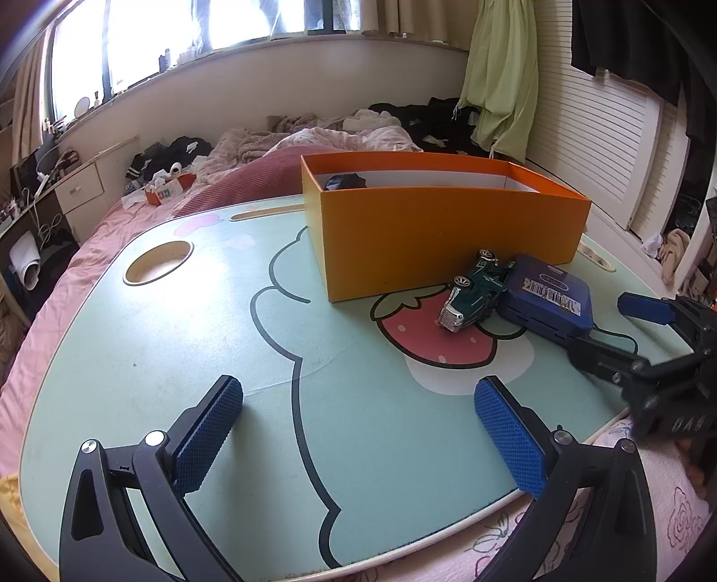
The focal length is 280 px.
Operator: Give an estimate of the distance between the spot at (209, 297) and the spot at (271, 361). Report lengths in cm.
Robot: About 7.5 cm.
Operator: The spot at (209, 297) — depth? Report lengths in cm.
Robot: About 16.6 cm.
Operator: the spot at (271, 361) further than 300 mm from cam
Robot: No.
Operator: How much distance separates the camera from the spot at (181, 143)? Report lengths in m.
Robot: About 0.963 m.
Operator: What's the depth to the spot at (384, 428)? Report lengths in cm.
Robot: About 10.4 cm.
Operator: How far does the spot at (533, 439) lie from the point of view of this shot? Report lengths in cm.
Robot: About 6.3 cm.
